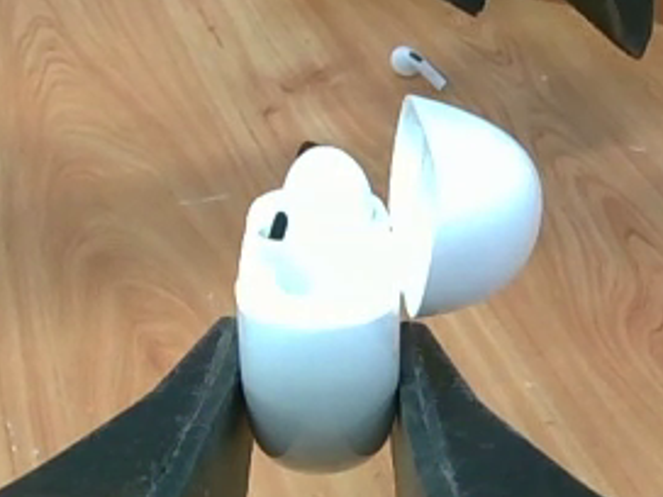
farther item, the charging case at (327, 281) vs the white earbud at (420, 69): the white earbud
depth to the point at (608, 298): 37.2 cm
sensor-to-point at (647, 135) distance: 44.3 cm
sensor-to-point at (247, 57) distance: 48.0 cm
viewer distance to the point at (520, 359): 35.2 cm
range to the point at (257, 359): 11.5 cm
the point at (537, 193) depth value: 12.0 cm
